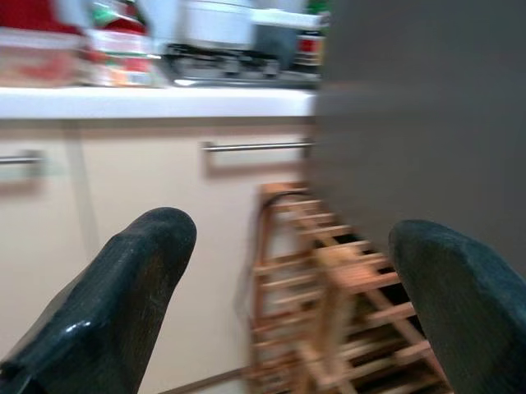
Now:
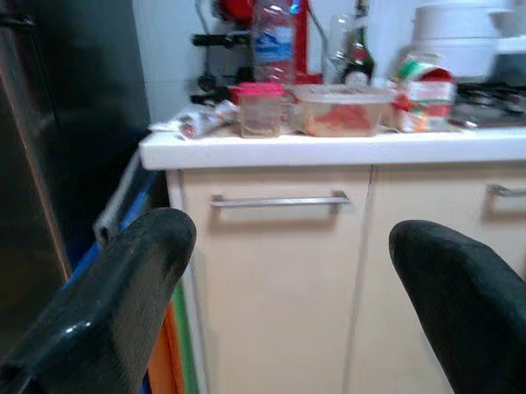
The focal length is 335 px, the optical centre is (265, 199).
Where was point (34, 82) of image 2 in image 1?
out of view
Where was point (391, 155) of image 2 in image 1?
[79, 109]
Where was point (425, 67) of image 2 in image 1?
[110, 16]
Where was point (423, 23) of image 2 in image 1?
out of view
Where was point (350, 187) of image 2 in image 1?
[42, 145]
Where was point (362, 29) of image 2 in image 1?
out of view
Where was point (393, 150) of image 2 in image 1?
[79, 104]
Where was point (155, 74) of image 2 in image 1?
out of view
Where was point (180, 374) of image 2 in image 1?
out of view
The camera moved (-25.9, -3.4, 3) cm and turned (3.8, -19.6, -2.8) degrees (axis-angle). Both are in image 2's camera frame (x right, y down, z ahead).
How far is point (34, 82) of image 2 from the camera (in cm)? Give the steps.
Match in image 1: out of view, so can't triangulate
Estimated depth: about 43.6 cm
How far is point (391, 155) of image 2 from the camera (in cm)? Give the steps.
Match in image 1: (79, 109)
Lens distortion: small
Without the rotation = (79, 109) rotated by (-3.8, 19.6, 2.8) degrees = (214, 136)
Shift in x = 214 - 391 = -177 px
Pixels from centre = 214 - 265 = -51 px
Depth = (focal length * move right - pixels from centre * move ahead) / shift = (335 * (-25.9) - (-51) * 3) / (-177) = (-8676.5 - (-153)) / (-177) = -8523.5 / (-177) = 48.2 cm
